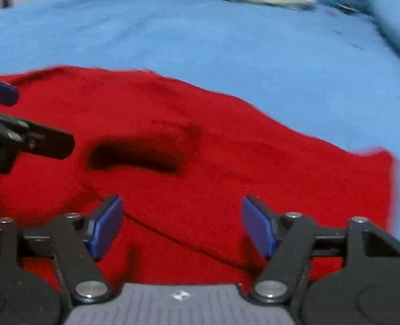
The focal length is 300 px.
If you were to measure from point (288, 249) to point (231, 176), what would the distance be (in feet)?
0.457

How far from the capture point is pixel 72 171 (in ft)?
0.643

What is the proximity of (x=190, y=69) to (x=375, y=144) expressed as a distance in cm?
28.0

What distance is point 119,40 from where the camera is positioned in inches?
22.48

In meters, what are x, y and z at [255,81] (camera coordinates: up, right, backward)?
(0.115, 0.080, -0.416)

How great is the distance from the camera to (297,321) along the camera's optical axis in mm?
52

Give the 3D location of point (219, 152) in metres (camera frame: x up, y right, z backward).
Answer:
(0.008, 0.015, -0.235)

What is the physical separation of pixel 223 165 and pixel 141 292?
0.169 m

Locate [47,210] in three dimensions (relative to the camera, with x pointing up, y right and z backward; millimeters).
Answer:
(-31, -93, -169)

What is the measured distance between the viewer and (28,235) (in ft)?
0.263

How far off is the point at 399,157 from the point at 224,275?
0.234 m

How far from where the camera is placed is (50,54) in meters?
0.481

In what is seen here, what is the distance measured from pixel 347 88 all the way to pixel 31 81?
0.450 meters

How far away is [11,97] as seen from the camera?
199 millimetres

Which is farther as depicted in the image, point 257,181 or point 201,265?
point 257,181

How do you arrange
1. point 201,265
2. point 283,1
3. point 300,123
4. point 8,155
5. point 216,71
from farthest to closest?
point 283,1 > point 216,71 > point 300,123 > point 201,265 > point 8,155

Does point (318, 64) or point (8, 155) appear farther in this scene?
point (318, 64)

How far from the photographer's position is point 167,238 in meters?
0.163

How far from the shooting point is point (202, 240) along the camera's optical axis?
0.160 metres

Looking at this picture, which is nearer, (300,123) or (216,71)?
(300,123)

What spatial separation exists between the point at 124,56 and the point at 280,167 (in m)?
0.364

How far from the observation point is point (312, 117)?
1.094ft

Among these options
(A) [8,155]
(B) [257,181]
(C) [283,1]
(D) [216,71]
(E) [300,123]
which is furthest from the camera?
(C) [283,1]
